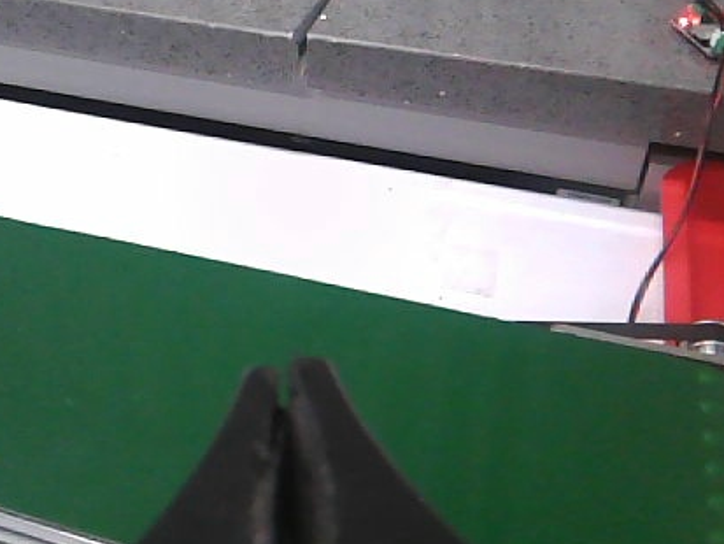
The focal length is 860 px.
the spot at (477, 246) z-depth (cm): 54
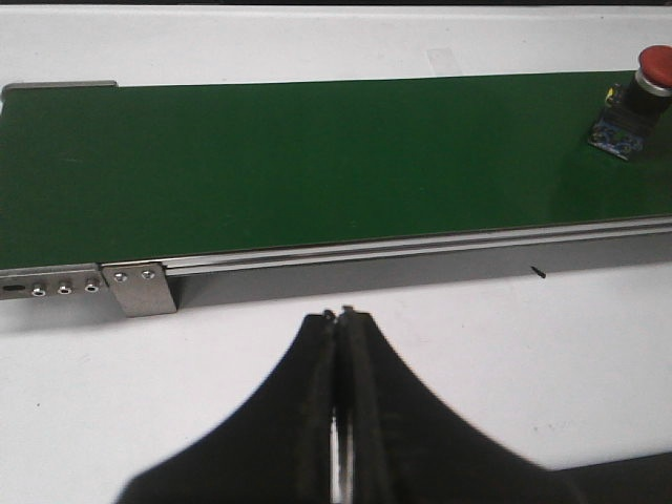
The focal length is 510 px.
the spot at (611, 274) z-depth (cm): 41
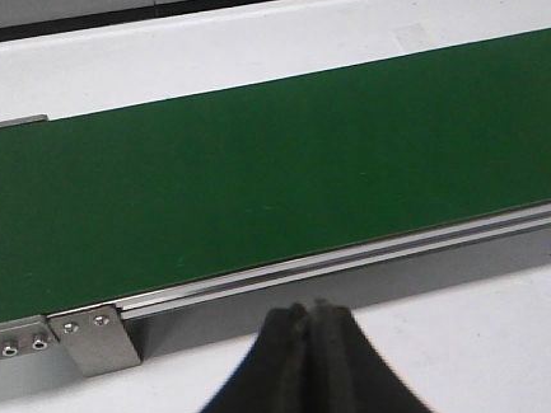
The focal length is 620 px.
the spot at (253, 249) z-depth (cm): 34
